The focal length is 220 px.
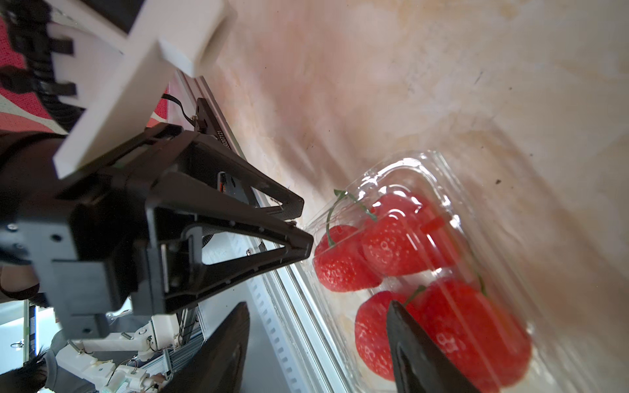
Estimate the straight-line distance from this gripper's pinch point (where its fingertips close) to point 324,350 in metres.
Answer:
0.132

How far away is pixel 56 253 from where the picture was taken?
0.079 meters

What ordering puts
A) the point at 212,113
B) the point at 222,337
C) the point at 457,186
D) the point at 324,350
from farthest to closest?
the point at 212,113 > the point at 324,350 > the point at 457,186 > the point at 222,337

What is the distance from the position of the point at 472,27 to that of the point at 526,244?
8.7 centimetres

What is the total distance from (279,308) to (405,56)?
0.244 metres

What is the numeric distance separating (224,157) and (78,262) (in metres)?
0.086

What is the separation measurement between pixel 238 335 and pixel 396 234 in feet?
0.258

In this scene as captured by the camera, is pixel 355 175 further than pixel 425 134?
Yes

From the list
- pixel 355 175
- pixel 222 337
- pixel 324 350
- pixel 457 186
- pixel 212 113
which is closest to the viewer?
pixel 222 337

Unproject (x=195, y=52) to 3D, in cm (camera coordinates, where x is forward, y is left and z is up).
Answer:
(8.8, 4.7, 5.2)

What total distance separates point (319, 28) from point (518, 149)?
0.438 feet

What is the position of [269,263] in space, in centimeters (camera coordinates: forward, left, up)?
(13.3, 2.7, -4.0)

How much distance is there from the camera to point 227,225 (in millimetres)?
117

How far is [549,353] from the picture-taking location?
0.089 m

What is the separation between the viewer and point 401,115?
118mm

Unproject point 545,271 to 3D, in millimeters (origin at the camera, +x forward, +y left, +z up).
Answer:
(87, -92, -29)

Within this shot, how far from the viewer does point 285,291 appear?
239mm

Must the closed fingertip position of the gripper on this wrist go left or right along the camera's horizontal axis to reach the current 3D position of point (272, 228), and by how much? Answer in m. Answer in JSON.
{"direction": "left", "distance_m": 0.023}

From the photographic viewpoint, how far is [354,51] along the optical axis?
133 millimetres

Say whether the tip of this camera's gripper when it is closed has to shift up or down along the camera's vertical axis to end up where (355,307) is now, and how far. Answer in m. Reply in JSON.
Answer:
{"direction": "down", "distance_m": 0.029}

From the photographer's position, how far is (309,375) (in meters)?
0.221

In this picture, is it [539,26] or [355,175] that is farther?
[355,175]

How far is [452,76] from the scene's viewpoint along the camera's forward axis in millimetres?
99

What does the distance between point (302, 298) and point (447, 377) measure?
16.5 centimetres

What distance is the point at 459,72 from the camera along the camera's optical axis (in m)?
0.097

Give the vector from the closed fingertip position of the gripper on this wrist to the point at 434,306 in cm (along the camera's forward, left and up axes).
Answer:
(0.1, -5.2, 0.4)

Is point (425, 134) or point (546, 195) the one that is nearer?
point (546, 195)
